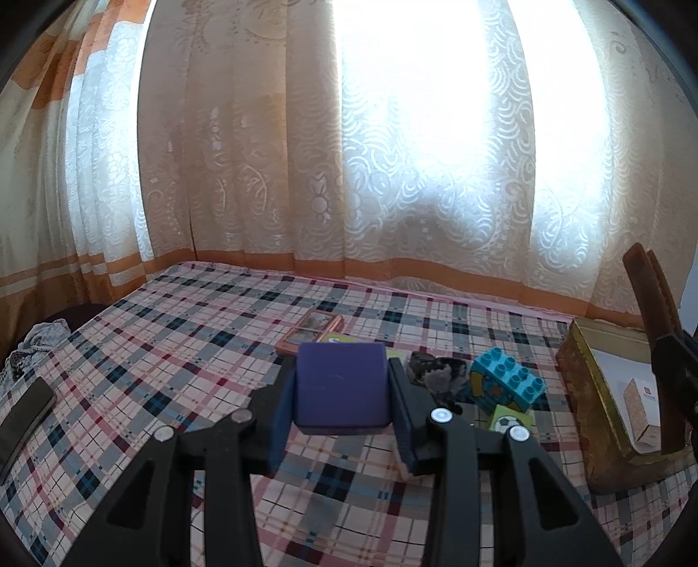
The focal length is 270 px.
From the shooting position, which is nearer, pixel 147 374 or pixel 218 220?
pixel 147 374

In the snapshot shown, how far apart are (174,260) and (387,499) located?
572 millimetres

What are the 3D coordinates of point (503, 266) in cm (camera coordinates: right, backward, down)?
(23.3, -33.0, -4.6)

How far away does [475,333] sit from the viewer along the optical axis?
11.43 inches

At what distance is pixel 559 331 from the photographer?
28.2 cm

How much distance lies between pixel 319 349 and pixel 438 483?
0.241 ft

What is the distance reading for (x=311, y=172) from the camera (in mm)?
335

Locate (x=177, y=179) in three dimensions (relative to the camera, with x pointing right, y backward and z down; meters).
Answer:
(-0.312, -0.401, -0.227)

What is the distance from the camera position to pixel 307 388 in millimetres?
103

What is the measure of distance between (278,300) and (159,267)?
35.3 centimetres

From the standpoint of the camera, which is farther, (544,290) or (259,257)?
(259,257)

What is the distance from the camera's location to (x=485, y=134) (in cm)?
25.3

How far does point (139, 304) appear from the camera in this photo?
0.337m

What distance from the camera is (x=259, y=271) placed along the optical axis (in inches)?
17.32

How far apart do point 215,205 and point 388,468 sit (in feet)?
1.499

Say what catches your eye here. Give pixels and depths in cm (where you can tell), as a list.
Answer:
- green football cube (511, 421)
- black phone (24, 415)
- blue toy brick (508, 377): 17.3 cm
- purple box (340, 386): 10.2 cm

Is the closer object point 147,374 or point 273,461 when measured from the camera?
point 273,461

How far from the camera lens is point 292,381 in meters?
0.103
